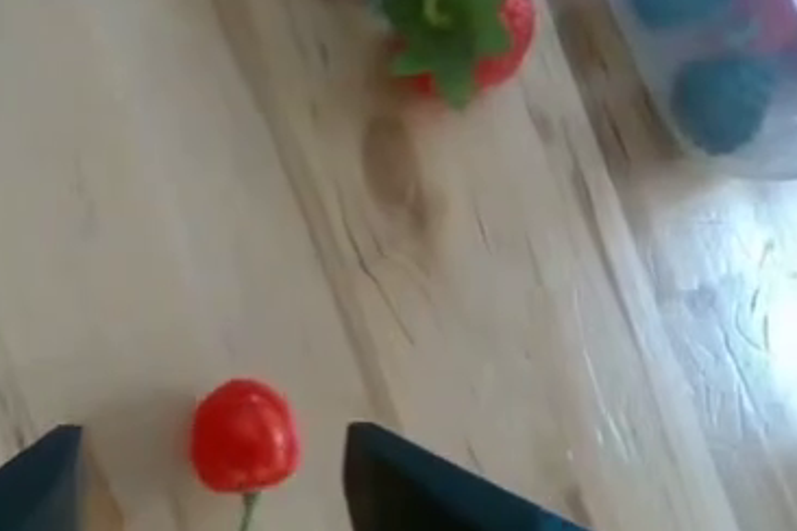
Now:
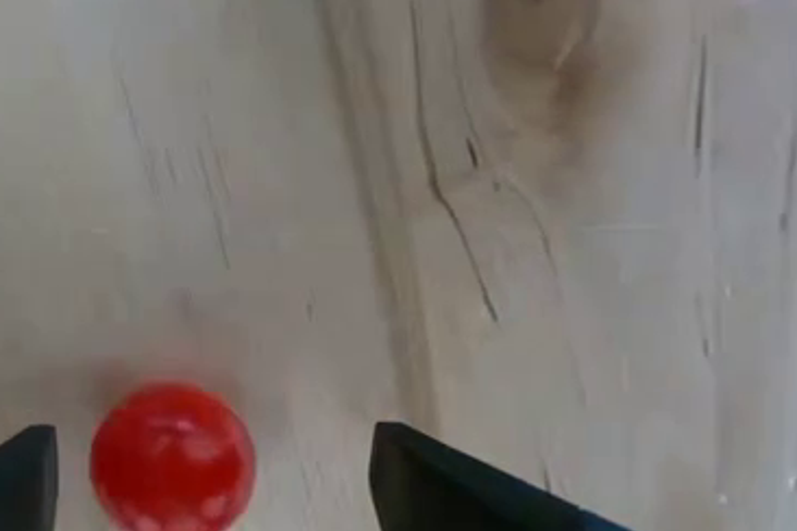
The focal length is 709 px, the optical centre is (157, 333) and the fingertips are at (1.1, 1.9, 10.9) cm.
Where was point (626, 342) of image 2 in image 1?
[486, 354]
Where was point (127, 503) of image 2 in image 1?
[221, 462]
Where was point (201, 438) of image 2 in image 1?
[268, 410]
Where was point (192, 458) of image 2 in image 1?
[265, 418]
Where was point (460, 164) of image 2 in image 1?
[373, 252]
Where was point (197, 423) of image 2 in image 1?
[264, 396]
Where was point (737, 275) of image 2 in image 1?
[528, 312]
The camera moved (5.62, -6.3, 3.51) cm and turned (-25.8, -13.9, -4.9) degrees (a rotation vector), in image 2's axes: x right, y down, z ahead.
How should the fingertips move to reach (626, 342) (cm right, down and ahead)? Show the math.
Match in image 1: (486, 354)
Lens distortion: small
Corrected for the turn = (486, 354) rotated by (25.8, 13.9, 4.9) degrees = (787, 35)
Shift in y = 35 - 342 = -307 px
Pixels from centre = 35 - 333 = -298 px
Depth = (focal length · move down - pixels from centre · move ahead) / shift = (709 · (-6.3) - (-298) · 3.51) / (-307) = (-4466.7 - (-1045.98)) / (-307) = -3420.72 / (-307) = 11.1 cm
Right of the camera = (x - centre x) · depth / focal length = (626 - 157) · 11.1 / 709 = 7.3 cm
Down from the camera = (y - centre y) · depth / focal length = (342 - 333) · 11.1 / 709 = 0.1 cm
Offset = (right, down, depth) - fingertips = (7.3, 0.1, 11.1) - (1.1, 1.9, 10.9) = (6.2, -1.8, 0.2) cm
Would closing now pinch that exact spot? no
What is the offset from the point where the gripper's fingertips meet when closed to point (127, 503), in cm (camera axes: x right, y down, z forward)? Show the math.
Match in image 1: (221, 462)
Lens distortion: small
Corrected for the turn = (221, 462) rotated by (25.8, 13.9, 4.9) degrees = (410, 147)
Shift in y = 147 - 503 = -356 px
Pixels from centre = 147 - 333 = -186 px
Depth = (focal length · move down - pixels from centre · move ahead) / shift = (709 · (-6.3) - (-186) · 3.51) / (-356) = (-4466.7 - (-652.86)) / (-356) = -3813.84 / (-356) = 10.7 cm
Right of the camera = (x - centre x) · depth / focal length = (127 - 157) · 10.7 / 709 = -0.5 cm
Down from the camera = (y - centre y) · depth / focal length = (503 - 333) · 10.7 / 709 = 2.6 cm
Offset = (right, down, depth) - fingertips = (-0.5, 2.6, 10.7) - (1.1, 1.9, 10.9) = (-1.6, 0.7, -0.2) cm
Would closing now pinch that exact spot? yes
